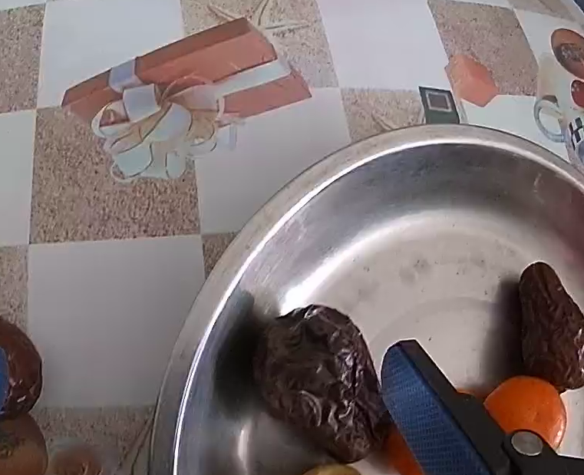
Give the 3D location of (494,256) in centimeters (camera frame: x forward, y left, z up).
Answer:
(19.1, -8.8, -0.9)

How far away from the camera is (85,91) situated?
6.88 inches

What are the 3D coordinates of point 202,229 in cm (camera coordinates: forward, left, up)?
(17.0, 3.3, 0.3)

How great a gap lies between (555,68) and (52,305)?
11.10 inches

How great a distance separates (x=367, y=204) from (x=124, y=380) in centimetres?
10.4

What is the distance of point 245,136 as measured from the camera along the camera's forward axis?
183 millimetres

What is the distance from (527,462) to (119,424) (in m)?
0.125

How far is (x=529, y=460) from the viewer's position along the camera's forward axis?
72mm

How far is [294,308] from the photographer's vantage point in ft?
0.530

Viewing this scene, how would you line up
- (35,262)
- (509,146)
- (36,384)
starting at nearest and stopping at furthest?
(36,384), (35,262), (509,146)

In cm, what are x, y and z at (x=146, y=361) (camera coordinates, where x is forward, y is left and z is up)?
(15.1, 4.8, -4.3)

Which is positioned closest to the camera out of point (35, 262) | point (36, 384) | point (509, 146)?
point (36, 384)

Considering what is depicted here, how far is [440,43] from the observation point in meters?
0.218

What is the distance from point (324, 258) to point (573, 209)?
11.7cm

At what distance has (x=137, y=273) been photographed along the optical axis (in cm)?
16.0

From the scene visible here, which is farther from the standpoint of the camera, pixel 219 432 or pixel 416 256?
pixel 416 256

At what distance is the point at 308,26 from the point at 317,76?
0.093 feet

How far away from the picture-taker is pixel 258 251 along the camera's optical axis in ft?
0.454

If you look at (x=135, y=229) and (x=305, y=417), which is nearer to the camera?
(x=305, y=417)

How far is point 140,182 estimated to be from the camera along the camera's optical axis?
170 mm

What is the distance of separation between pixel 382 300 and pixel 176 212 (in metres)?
0.084

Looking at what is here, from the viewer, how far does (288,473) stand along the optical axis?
147 millimetres

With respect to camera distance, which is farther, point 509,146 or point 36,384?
point 509,146
